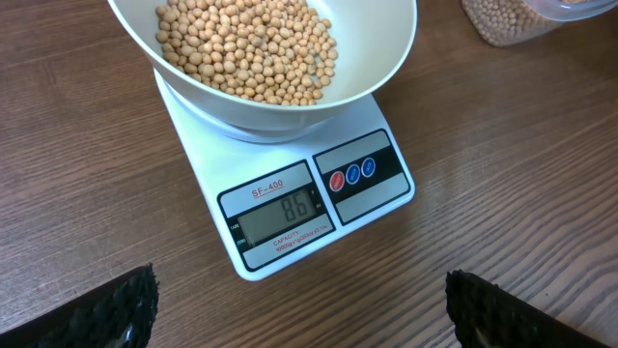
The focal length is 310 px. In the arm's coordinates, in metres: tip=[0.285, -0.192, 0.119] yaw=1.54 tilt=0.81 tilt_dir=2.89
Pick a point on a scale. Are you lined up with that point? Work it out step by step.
Scale: pixel (299, 185)
Spot straight below the gripper: (264, 281)
Error right in the image ~ 0.019 m
Error up in the image ~ 0.066 m
Image right, in the arm's axes = (cos(yaw), sin(yaw)) = (cos(1.54), sin(1.54)) = (0.031, 1.000)
Image up, in the arm's axes = (-sin(yaw), cos(yaw)) = (-1.000, 0.031)
Move = error right * image right + error up * image up = 0.019 * (0.031, 1.000) + 0.066 * (-1.000, 0.031) = (-0.065, 0.021) m
New position = tip + move = (0.285, -0.192) + (-0.065, 0.021) = (0.220, -0.171) m
Length of the move = sqrt((-0.065)**2 + 0.021**2) = 0.068 m
Lined up (within 0.02 m)? 0.068 >= 0.02, so no
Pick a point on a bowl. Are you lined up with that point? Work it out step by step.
Bowl: pixel (372, 30)
Spot straight below the gripper: (264, 281)
Error right in the image ~ 0.057 m
Error up in the image ~ 0.164 m
Image right, in the arm's axes = (cos(yaw), sin(yaw)) = (cos(1.54), sin(1.54)) = (0.031, 1.000)
Image up, in the arm's axes = (-sin(yaw), cos(yaw)) = (-1.000, 0.031)
Move = error right * image right + error up * image up = 0.057 * (0.031, 1.000) + 0.164 * (-1.000, 0.031) = (-0.162, 0.062) m
New position = tip + move = (0.285, -0.192) + (-0.162, 0.062) = (0.123, -0.130) m
Length of the move = sqrt((-0.162)**2 + 0.062**2) = 0.173 m
Lined up (within 0.02 m)? 0.173 >= 0.02, so no
